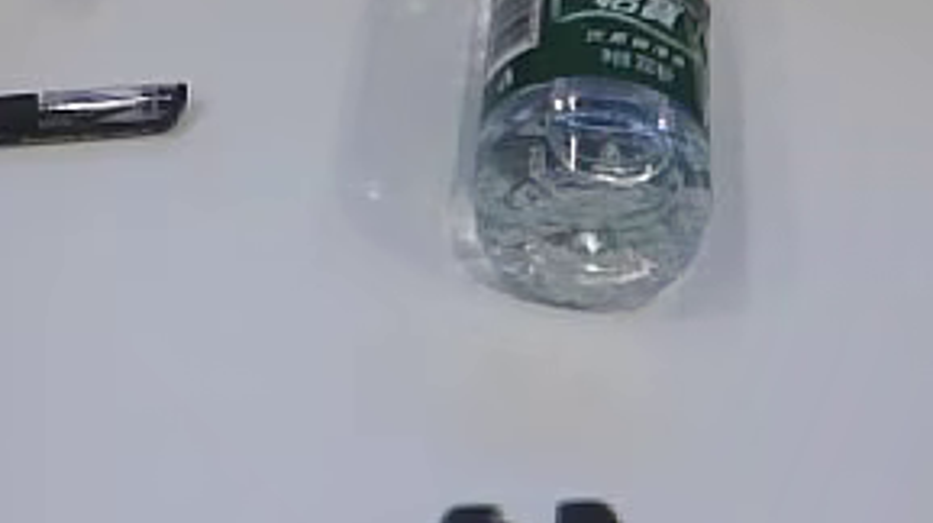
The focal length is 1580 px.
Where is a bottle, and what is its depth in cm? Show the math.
Pixel: (589, 175)
Endpoints: (489, 40), (705, 40)
Apparent size = 705 − 489 = 216 px
Actual size ≈ 5.6 cm
Distance from the camera = focal length × actual size / apparent size = 1580 × 5.6 / 216 = 41.0 cm
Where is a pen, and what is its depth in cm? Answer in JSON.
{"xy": [101, 111], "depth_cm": 42.0}
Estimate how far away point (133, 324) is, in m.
0.390
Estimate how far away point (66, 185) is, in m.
0.412
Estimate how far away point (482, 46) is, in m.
0.469
